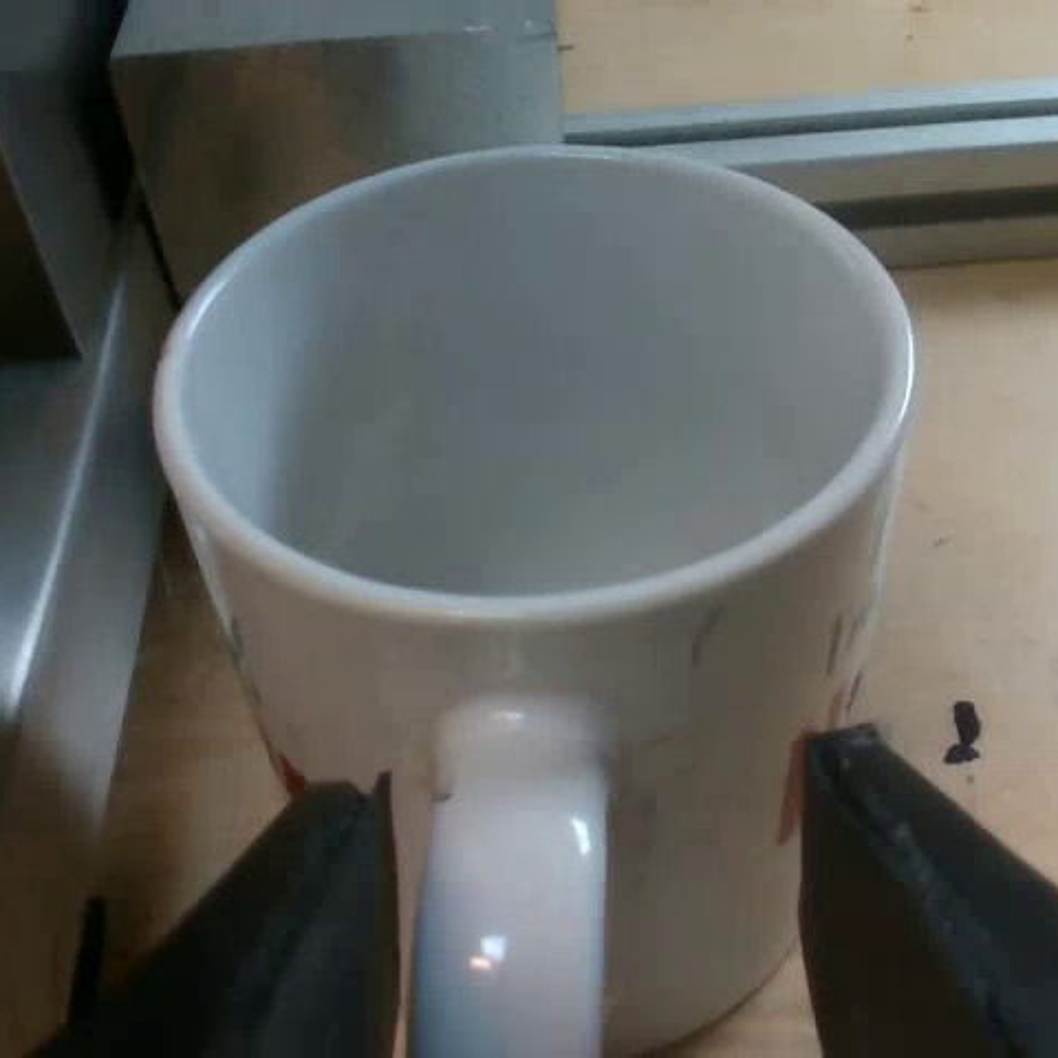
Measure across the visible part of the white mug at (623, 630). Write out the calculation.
Real size ≈ 11.9 cm
Edge pixels: (451, 158), (753, 986)
Apparent size = √((753 − 451)² + (986 − 158)²) = 881 px
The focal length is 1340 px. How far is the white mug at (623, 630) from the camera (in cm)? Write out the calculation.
Distance = focal length × real size / apparent size = 1340 × 11.9 / 881 = 18.1 cm
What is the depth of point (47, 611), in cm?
18.3
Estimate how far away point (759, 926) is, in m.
0.179
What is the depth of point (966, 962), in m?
0.088
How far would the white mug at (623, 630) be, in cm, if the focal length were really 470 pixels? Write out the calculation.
Distance = focal length × real size / apparent size = 470 × 11.9 / 881 = 6.3 cm
